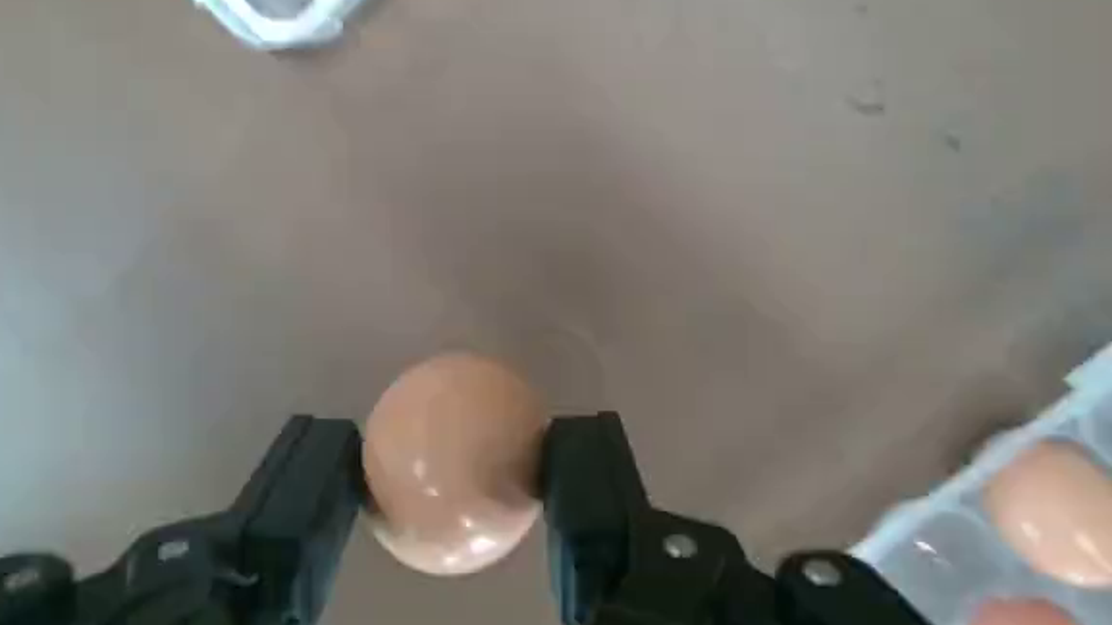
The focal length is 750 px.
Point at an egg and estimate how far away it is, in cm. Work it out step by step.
Position in the image: (455, 425)
Opposite edges: (442, 573), (462, 354)
Size in the image = sqrt((462 - 442)**2 + (573 - 354)**2) = 220 px
Real size ~ 3.8 cm
Depth = focal length * real size / size in the image = 750 * 3.8 / 220 = 13.0 cm
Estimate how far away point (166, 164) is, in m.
0.346
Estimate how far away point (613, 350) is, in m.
0.324
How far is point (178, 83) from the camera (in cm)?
33.8
